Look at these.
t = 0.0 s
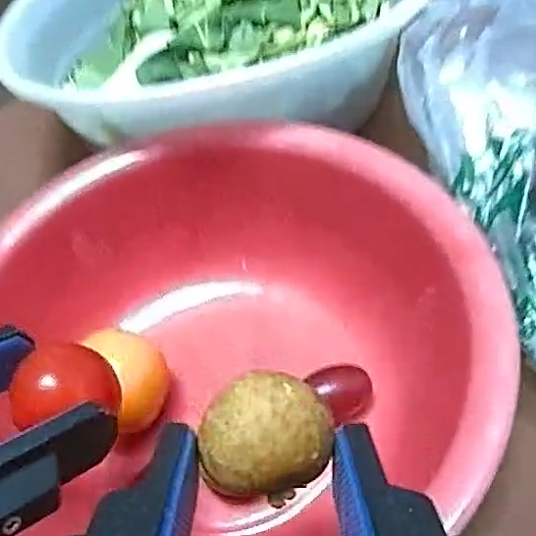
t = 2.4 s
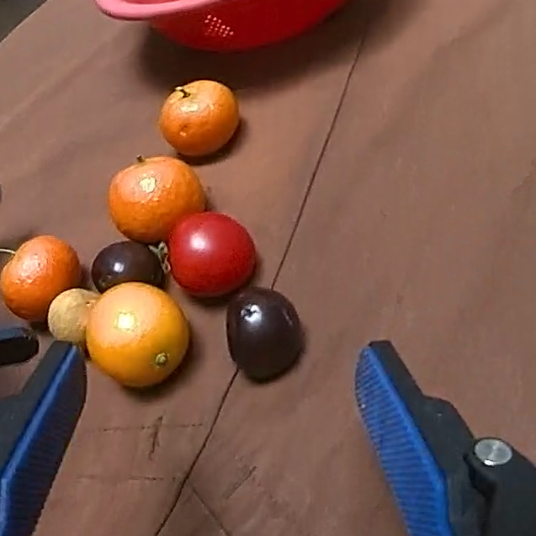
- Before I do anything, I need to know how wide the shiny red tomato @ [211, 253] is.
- 3.1 centimeters.
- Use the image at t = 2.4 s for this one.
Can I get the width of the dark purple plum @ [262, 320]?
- 2.4 centimeters.
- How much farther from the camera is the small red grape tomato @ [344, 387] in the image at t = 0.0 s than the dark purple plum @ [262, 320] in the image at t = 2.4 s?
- 5.1 centimeters.
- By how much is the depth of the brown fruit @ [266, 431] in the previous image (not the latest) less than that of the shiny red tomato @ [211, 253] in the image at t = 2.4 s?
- 6.4 centimeters.
